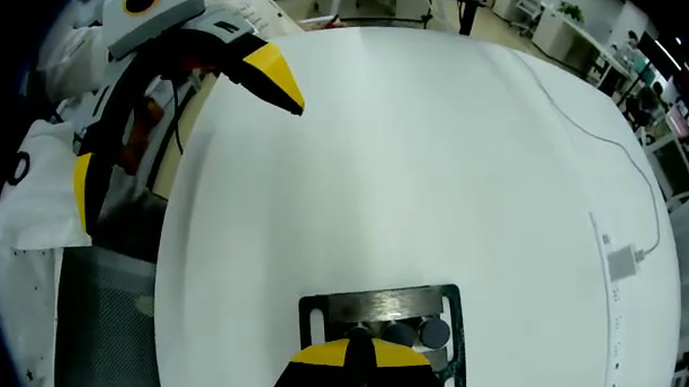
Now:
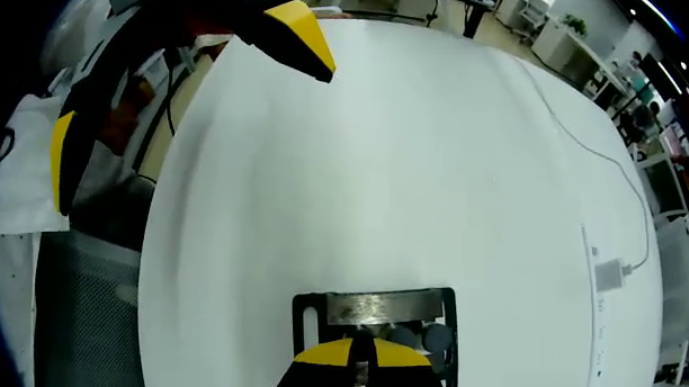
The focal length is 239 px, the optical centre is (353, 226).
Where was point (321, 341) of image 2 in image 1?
[326, 340]
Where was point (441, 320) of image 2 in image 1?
[444, 316]
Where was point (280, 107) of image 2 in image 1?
[282, 120]
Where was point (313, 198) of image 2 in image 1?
[316, 204]
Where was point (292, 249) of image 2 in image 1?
[297, 254]
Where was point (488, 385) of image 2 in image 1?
[498, 383]
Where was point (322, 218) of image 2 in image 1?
[325, 223]
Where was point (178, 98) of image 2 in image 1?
[184, 119]
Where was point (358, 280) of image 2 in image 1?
[362, 280]
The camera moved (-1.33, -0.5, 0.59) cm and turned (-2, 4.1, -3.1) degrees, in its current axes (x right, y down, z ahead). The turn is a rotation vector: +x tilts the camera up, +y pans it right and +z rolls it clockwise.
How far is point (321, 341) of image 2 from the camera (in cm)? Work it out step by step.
Match in image 1: (326, 340)
Lens distortion: too large to triangulate
Estimated depth ~ 17.3 cm
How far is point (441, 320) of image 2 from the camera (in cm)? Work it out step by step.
Match in image 1: (444, 316)
Lens distortion: too large to triangulate
Estimated depth ~ 18.5 cm
